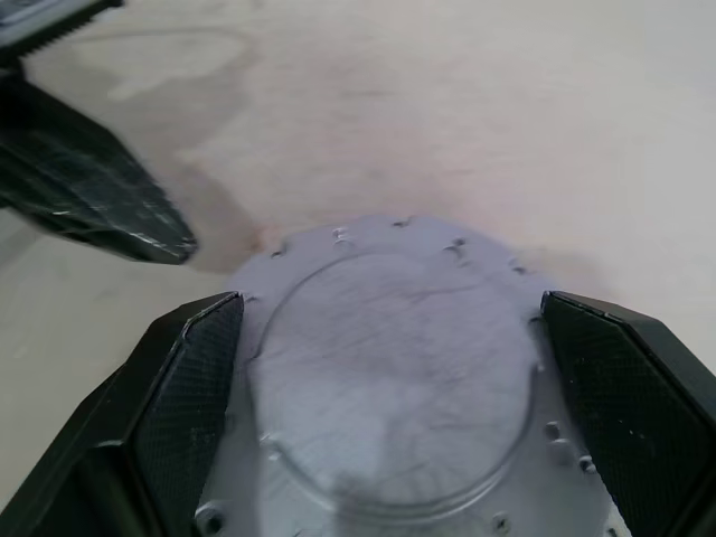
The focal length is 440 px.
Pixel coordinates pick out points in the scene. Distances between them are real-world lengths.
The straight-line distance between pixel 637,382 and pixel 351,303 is 5.5 centimetres.
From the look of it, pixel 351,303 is 10.0 centimetres from the camera.
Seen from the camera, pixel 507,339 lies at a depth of 9.4 centimetres.
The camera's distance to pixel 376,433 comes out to 8.2 centimetres.
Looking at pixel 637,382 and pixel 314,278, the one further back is pixel 314,278.
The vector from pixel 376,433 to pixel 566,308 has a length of 4.5 centimetres.
